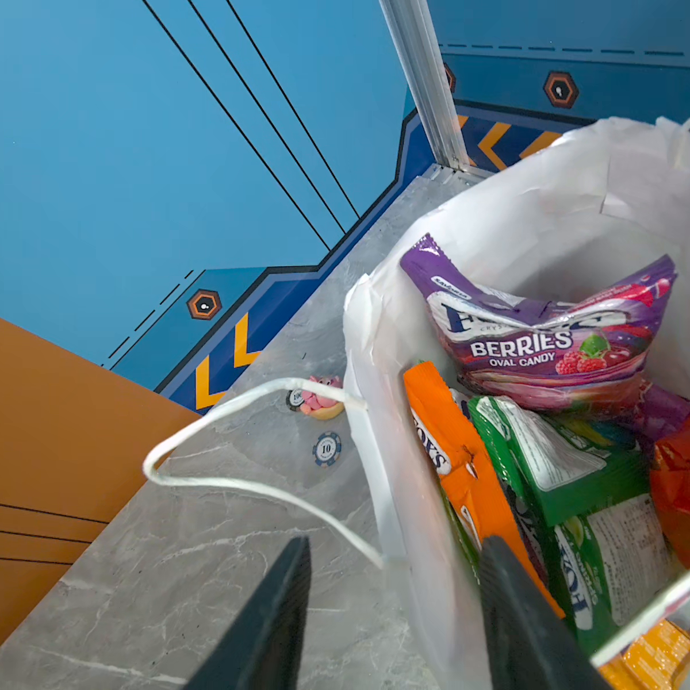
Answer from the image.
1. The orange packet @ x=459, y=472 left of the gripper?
no
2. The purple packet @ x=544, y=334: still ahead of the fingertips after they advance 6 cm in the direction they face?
yes
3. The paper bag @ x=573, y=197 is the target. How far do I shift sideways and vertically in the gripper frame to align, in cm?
10.8 cm right, then 5.5 cm up
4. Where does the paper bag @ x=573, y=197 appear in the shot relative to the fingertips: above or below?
above
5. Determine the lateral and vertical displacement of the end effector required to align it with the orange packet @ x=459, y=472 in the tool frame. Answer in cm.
3.4 cm right, then 5.5 cm down
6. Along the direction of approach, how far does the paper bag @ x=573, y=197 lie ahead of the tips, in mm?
176 mm
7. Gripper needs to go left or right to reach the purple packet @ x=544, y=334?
right
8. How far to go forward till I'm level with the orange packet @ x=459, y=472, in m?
0.083 m
